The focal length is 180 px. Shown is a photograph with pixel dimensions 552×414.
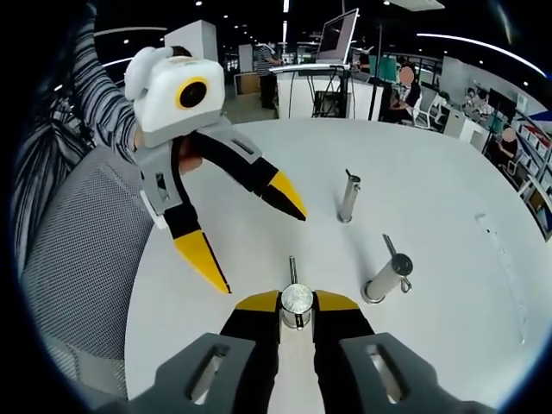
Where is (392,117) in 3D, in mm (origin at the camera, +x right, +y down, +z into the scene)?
(1303, -1153, 1768)

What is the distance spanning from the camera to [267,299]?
97mm

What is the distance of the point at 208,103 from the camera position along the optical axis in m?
0.117

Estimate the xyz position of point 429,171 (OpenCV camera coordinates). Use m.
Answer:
(0.312, -0.087, 0.306)

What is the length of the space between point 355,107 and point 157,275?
208.9 cm

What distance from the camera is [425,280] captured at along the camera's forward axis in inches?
6.01

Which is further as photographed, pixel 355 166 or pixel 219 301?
pixel 355 166

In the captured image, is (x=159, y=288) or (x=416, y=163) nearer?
(x=159, y=288)

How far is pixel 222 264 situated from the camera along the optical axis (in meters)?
0.183

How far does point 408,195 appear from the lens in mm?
251

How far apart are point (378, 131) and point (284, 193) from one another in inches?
17.34

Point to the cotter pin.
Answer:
(291, 266)

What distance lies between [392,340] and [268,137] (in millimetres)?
422

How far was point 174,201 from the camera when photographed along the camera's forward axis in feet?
0.358

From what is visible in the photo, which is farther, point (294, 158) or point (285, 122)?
point (285, 122)

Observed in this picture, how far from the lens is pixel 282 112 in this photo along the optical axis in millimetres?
1859

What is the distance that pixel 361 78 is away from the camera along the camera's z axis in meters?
1.816

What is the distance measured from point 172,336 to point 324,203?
0.803ft
